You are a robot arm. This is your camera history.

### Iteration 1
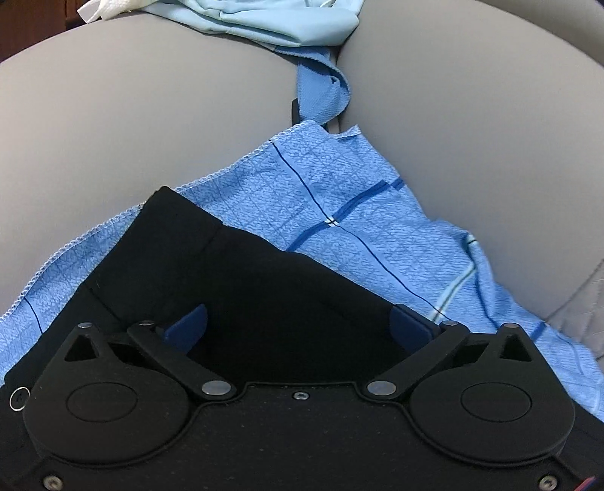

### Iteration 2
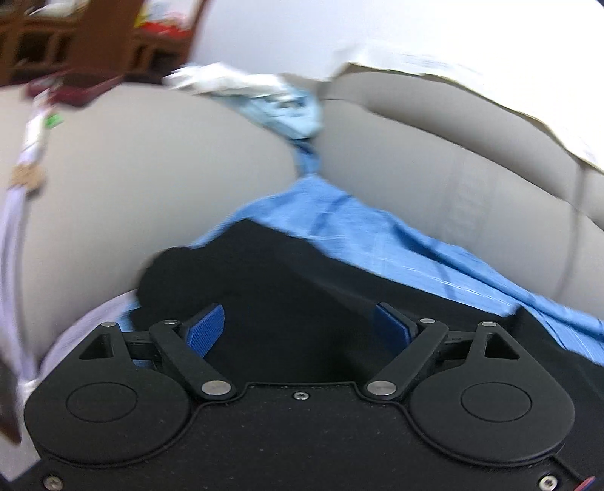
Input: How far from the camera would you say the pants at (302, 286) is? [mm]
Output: 216 millimetres
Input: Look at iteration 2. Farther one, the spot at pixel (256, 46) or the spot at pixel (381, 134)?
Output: the spot at pixel (256, 46)
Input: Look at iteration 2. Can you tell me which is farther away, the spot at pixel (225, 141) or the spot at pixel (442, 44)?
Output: the spot at pixel (442, 44)
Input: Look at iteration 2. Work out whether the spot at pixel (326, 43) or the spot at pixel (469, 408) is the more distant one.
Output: the spot at pixel (326, 43)
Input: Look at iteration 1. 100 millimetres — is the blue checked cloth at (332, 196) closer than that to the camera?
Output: no
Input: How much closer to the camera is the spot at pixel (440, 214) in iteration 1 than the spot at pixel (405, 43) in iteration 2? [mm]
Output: 432 millimetres
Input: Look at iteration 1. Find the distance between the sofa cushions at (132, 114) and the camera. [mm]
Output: 152 millimetres
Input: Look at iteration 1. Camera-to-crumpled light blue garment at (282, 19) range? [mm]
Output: 193 millimetres
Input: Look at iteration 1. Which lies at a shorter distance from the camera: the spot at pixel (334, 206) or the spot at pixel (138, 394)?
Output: the spot at pixel (138, 394)
